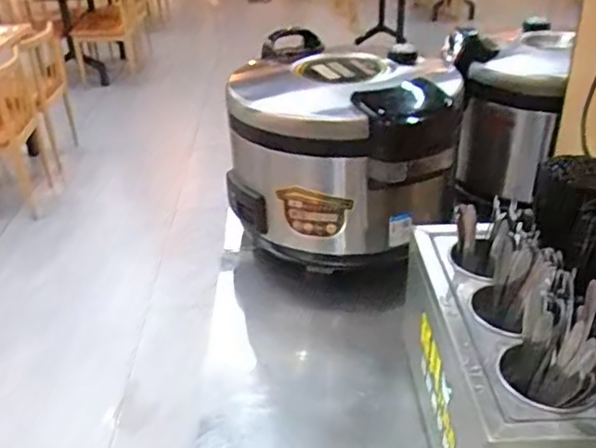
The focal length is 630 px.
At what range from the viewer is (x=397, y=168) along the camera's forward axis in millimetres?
1042

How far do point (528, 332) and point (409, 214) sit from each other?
0.447 meters

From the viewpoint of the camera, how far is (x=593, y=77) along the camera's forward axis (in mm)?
1026

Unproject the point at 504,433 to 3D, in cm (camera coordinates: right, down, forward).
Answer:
(19.5, 19.8, 59.2)

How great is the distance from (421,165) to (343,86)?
206 mm

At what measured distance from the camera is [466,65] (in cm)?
125.7

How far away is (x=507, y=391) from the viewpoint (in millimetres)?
653

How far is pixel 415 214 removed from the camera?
3.694 feet

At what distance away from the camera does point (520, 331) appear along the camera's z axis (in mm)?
723

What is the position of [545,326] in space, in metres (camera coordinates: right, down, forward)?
(0.274, 0.114, 0.695)

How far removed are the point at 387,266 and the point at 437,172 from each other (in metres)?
0.224

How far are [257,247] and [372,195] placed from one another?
283mm

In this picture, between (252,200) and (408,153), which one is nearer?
(408,153)

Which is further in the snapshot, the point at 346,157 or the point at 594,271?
the point at 346,157

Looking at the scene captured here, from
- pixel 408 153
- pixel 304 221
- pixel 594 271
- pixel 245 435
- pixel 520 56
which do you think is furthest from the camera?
pixel 520 56

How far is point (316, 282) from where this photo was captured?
124.6cm

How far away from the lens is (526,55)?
1303 millimetres

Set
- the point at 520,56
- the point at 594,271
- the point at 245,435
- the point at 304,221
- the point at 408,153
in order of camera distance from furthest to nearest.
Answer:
the point at 520,56 → the point at 304,221 → the point at 408,153 → the point at 245,435 → the point at 594,271

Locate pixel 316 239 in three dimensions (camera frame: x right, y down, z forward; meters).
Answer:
(0.033, 0.028, 1.140)

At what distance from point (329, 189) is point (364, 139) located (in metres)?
0.122

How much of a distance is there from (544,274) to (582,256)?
0.149 feet

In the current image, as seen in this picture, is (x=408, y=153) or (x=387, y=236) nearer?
(x=408, y=153)

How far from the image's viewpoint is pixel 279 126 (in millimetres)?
1078
